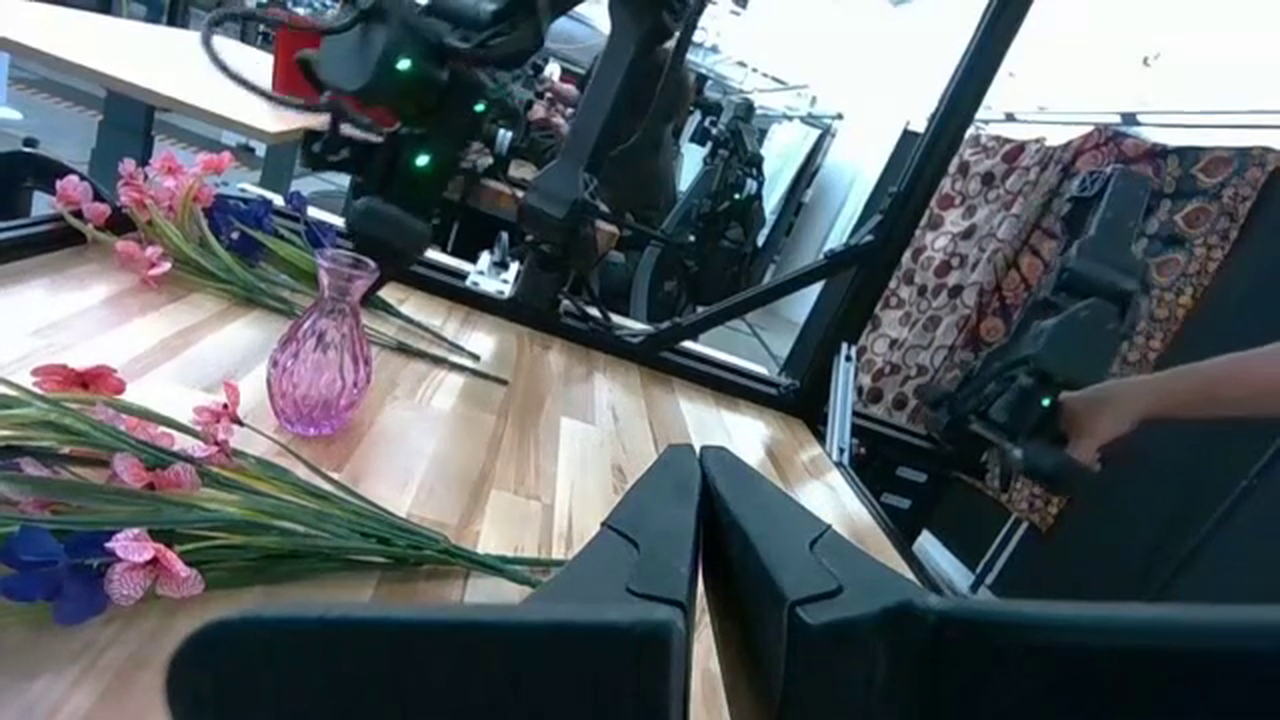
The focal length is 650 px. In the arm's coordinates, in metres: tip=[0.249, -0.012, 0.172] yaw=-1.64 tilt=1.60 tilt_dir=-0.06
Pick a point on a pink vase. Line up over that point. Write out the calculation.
Pink vase: pixel (323, 361)
Spot straight below the gripper: below the picture
Error right in the picture ≈ -0.170 m
Error up in the picture ≈ 0.278 m
Picture right, in the arm's axes = (cos(yaw), sin(yaw)) = (cos(-1.64), sin(-1.64)) = (-0.069, -0.998)
Picture up, in the arm's axes = (-sin(yaw), cos(yaw)) = (0.998, -0.069)
Move = error right × picture right + error up × picture up = -0.170 × (-0.069, -0.998) + 0.278 × (0.998, -0.069) = (0.289, 0.150) m
Target = tip + move = (0.249, -0.012) + (0.289, 0.150) = (0.538, 0.138) m
Distance to move = √(0.289² + 0.150²) = 0.326 m
Lined up to begin with (within 0.02 m)? 0.326 ≥ 0.02, so no
